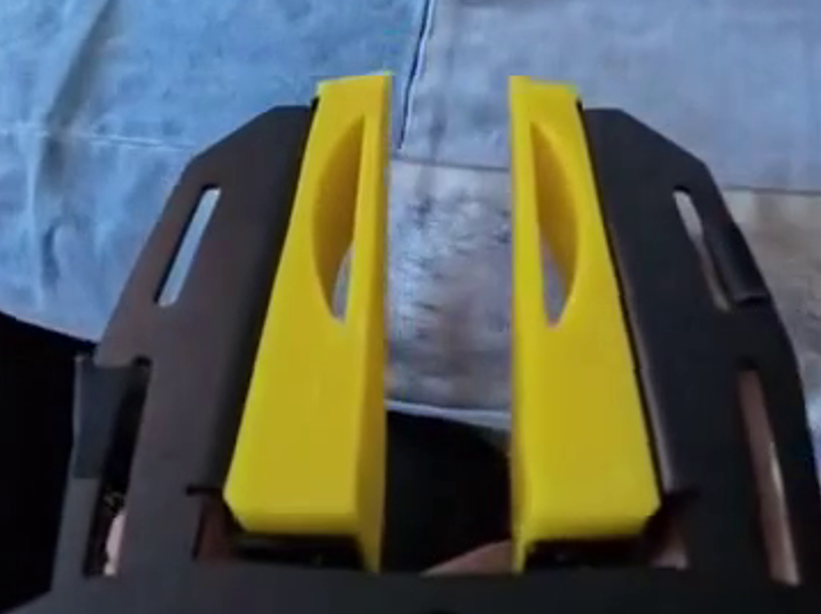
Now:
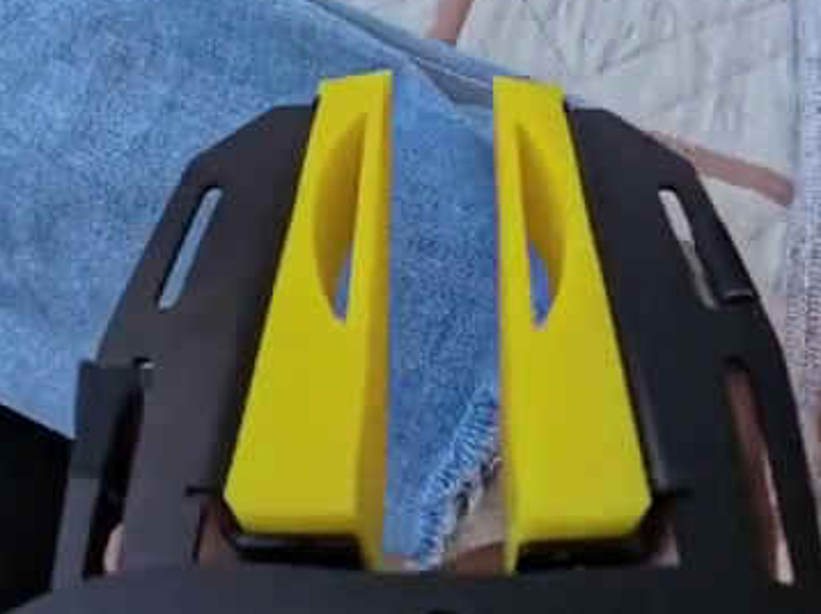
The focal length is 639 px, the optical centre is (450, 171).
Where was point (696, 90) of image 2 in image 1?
out of view
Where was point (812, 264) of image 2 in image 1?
out of view
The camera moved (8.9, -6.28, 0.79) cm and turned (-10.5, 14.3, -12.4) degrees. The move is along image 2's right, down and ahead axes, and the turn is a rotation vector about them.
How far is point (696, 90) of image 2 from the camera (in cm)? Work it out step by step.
Same point in image 1: out of view, so can't triangulate
Depth ≈ 28.1 cm
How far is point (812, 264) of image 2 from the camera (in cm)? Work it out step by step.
Same point in image 1: out of view, so can't triangulate
Depth ≈ 22.5 cm
